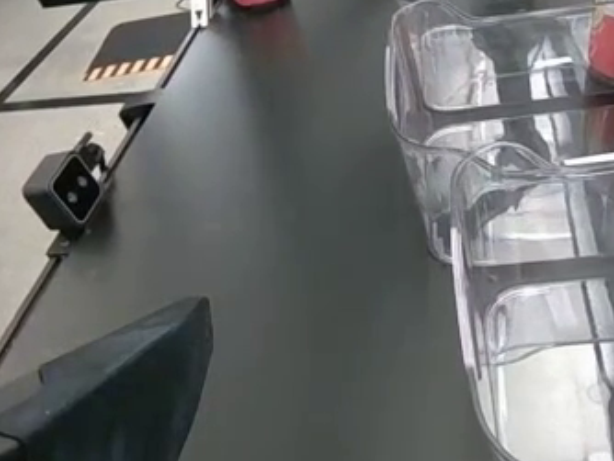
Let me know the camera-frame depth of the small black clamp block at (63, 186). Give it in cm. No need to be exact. 45
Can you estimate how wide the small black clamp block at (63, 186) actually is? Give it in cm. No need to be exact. 5
